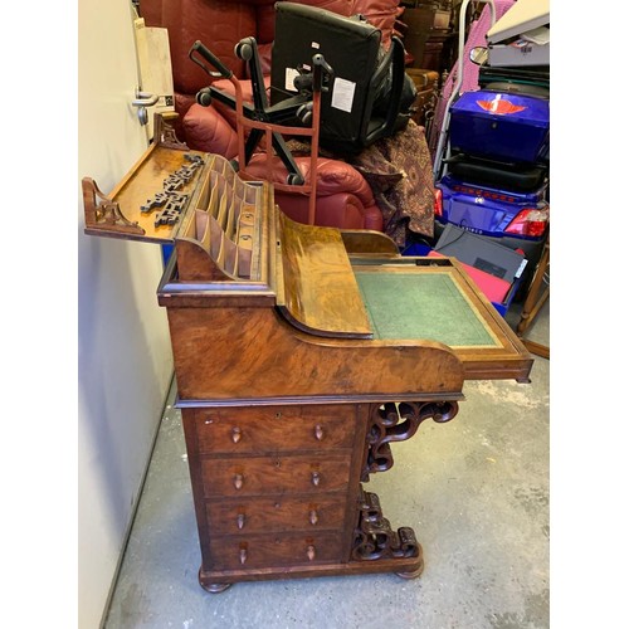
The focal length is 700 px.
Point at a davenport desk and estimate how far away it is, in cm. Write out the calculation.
Position in the image: (298, 366)
Endpoints: (162, 125), (400, 574)
Size in pixels = sqrt((400 - 162)^2 + (574 - 125)^2) = 508 px
Actual size ≈ 108.0 cm
Distance from the camera = focal length * actual size / size in pixels = 700 * 108.0 / 508 = 148.8 cm
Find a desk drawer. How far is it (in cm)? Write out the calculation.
Position in the image: (274, 429)
Endpoints: (196, 432), (355, 425)
Size in pixels = sqrt((355 - 196)^2 + (432 - 425)^2) = 159 px
Actual size ≈ 33.8 cm
Distance from the camera = focal length * actual size / size in pixels = 700 * 33.8 / 159 = 148.8 cm
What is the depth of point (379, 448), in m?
1.566
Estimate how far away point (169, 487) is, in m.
1.993
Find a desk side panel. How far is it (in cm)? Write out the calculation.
Position in the image: (298, 360)
Endpoints: (172, 347), (462, 378)
Size in pixels = sqrt((462 - 172)^2 + (378 - 347)^2) = 292 px
Actual size ≈ 57.0 cm
Distance from the camera = focal length * actual size / size in pixels = 700 * 57.0 / 292 = 136.6 cm
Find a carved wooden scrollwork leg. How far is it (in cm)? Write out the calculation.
Position in the image: (381, 461)
Endpoints: (379, 559), (404, 403)
Size in pixels = sqrt((404 - 379)^2 + (559 - 403)^2) = 158 px
Actual size ≈ 36.2 cm
Distance from the camera = focal length * actual size / size in pixels = 700 * 36.2 / 158 = 160.4 cm
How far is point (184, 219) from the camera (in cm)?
129.6
